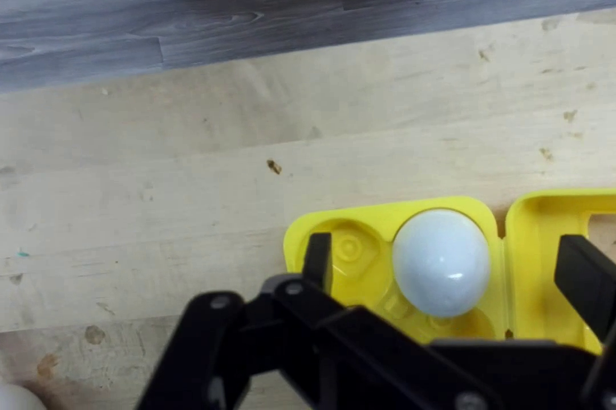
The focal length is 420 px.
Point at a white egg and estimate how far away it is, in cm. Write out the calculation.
Location: (440, 244)
Edges: (437, 210), (444, 316)
Apparent span = sqrt((444 - 437)^2 + (316 - 210)^2) = 106 px
Physical span ≈ 4.7 cm
Depth = focal length * physical span / apparent span = 420 * 4.7 / 106 = 18.6 cm
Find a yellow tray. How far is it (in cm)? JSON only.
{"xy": [523, 309], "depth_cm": 21.2}
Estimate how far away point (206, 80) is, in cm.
21.6
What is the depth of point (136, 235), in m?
0.236
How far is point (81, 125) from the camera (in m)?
0.224
